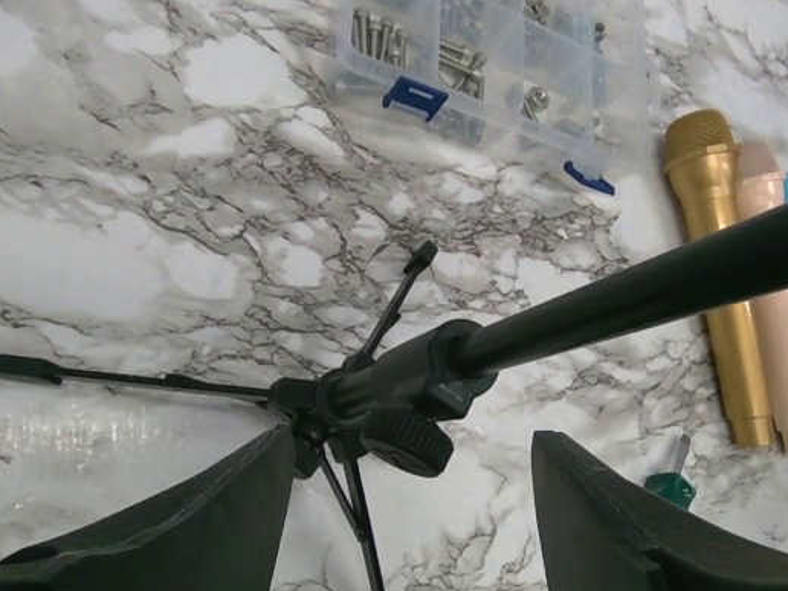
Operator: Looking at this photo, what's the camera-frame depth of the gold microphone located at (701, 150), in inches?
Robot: 15.7 inches
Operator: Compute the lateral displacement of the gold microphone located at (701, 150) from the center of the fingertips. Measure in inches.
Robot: right 7.1 inches
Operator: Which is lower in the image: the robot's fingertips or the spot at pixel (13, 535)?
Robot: the spot at pixel (13, 535)
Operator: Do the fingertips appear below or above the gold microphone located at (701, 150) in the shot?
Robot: below
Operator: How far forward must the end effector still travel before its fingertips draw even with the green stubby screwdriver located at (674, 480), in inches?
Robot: 3.9 inches
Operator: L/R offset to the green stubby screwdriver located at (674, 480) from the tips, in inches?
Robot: right 5.8 inches
